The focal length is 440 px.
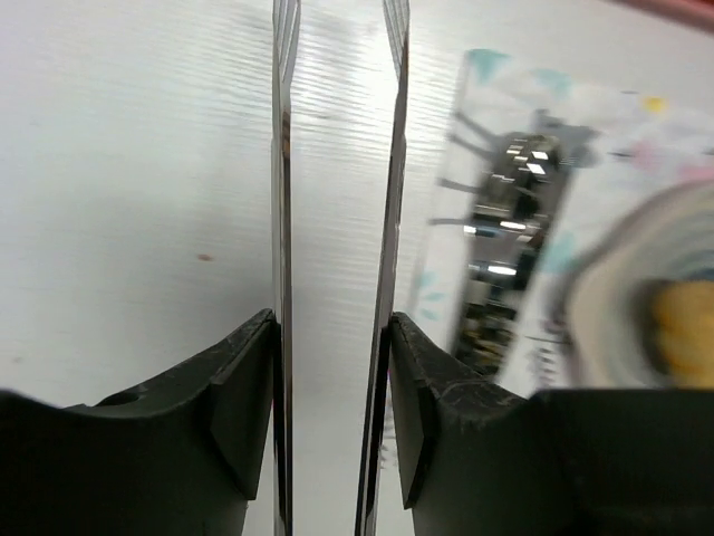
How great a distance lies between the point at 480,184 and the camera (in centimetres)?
25.3

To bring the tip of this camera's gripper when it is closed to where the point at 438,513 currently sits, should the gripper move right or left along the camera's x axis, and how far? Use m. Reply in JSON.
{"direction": "right", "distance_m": 0.021}

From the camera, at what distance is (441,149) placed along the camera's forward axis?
0.817 ft

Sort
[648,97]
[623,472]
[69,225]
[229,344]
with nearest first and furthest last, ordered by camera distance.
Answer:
[623,472], [229,344], [69,225], [648,97]

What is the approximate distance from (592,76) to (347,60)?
5.66 inches

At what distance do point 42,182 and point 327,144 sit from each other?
0.150m

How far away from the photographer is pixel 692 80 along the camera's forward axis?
261 millimetres

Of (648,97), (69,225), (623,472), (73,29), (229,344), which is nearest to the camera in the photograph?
(623,472)

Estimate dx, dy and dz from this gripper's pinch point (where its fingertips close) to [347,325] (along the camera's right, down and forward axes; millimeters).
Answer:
(5, 16, 117)

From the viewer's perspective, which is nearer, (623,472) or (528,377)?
(623,472)

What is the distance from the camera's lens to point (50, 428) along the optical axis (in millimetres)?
44

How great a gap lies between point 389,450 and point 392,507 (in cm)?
4.7

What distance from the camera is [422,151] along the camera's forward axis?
248 millimetres

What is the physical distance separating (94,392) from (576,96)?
0.331 metres

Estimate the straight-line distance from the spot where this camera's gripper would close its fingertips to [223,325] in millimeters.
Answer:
127

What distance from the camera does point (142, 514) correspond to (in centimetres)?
6.3

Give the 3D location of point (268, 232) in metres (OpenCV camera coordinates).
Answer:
(-0.045, -0.022, 0.247)

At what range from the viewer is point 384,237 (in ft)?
0.835

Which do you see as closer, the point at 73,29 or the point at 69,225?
the point at 73,29

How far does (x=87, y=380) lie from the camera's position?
253 millimetres

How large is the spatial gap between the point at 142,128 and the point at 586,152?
9.92 inches

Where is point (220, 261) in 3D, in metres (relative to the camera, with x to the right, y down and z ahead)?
(-0.072, -0.006, 0.247)

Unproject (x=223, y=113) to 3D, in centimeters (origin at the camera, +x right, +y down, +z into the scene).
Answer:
(-6.6, -8.3, 22.9)

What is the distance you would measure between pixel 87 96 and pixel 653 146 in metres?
0.322

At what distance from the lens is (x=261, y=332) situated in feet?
0.421

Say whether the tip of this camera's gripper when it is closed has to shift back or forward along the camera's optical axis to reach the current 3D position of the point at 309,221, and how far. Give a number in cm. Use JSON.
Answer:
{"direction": "forward", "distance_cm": 9.9}

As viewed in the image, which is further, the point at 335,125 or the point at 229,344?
the point at 335,125
